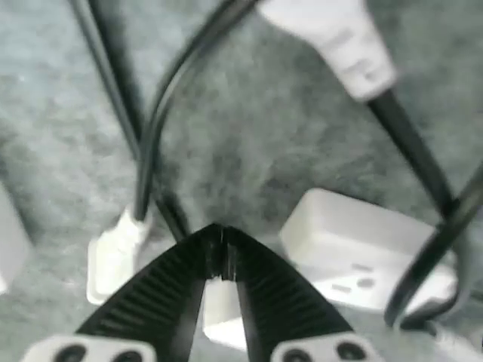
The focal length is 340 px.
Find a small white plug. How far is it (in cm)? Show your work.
Position in the image: (113, 252)
Opposite edges: (88, 247), (134, 263)
Size in the image = √((134 − 88)² + (263 − 247)²) = 49 px
True size ≈ 1.9 cm
Distance = focal length × true size / size in the image = 340 × 1.9 / 49 = 13.2 cm
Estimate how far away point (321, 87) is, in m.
0.080
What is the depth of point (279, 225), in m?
0.115
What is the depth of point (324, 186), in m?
0.102
